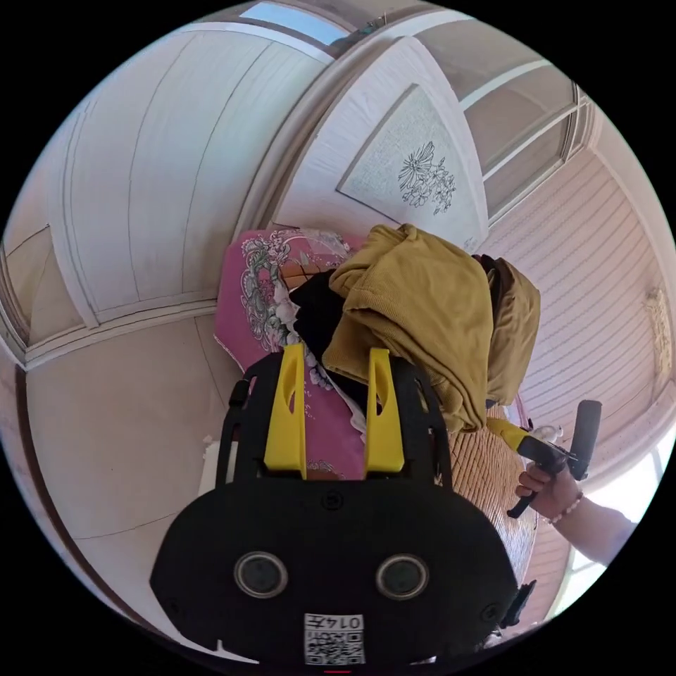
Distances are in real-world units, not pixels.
What distance separates the spot at pixel x=374, y=442 from the spot at pixel x=324, y=260? Use a full sentence. -> As the crow flies, the spot at pixel x=374, y=442 to the spot at pixel x=324, y=260 is 16.7 inches.
What is the depth value of the spot at pixel x=519, y=372? Use a full sentence. -> Measured from the camera, the spot at pixel x=519, y=372 is 17.0 inches away.
Distance between the spot at pixel x=193, y=484 and the spot at pixel x=519, y=372 please
Use a full sentence. -> A string stretched from the spot at pixel x=193, y=484 to the spot at pixel x=519, y=372 would measure 38.5 inches.
